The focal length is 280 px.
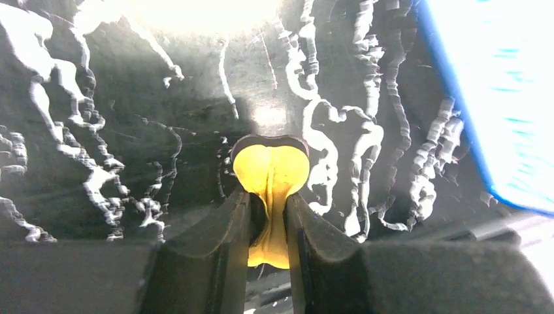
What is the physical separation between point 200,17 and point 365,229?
179 mm

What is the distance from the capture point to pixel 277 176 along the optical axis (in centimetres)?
12.5

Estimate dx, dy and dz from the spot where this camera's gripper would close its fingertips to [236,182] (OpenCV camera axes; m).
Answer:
(-0.018, -0.004, 0.015)

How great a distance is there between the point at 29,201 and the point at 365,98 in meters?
0.18

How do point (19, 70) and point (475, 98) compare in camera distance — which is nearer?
point (19, 70)

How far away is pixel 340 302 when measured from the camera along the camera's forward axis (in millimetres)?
49

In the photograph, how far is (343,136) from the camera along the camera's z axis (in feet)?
0.57

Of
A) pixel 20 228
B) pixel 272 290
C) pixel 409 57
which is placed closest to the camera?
pixel 20 228

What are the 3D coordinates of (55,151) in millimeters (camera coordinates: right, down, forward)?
(-100, -4, 129)

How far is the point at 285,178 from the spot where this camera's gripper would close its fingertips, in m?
0.03

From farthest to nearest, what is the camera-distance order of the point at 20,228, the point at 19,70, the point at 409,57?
the point at 409,57 > the point at 20,228 > the point at 19,70

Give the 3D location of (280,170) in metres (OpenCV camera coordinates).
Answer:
(0.004, 0.005, 0.125)

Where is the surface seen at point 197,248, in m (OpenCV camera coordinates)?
(-0.019, 0.022, 0.070)

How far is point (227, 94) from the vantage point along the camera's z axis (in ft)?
0.47

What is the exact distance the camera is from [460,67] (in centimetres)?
16.5

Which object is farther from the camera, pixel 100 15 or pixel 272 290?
pixel 272 290

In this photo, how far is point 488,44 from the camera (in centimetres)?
15.7

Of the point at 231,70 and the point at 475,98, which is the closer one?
the point at 231,70

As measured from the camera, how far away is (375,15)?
150 millimetres

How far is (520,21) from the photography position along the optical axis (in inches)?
5.95

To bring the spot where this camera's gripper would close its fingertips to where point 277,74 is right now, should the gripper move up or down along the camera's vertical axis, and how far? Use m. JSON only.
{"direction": "up", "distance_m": 0.062}

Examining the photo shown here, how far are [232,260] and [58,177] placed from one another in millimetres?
105

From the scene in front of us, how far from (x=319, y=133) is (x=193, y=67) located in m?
0.08

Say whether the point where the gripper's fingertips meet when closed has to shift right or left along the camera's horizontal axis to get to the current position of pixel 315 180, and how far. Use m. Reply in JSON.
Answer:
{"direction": "right", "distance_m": 0.030}

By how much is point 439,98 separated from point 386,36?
6.2 centimetres

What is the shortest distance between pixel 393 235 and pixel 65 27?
24.3 cm

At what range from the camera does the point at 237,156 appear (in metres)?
0.12
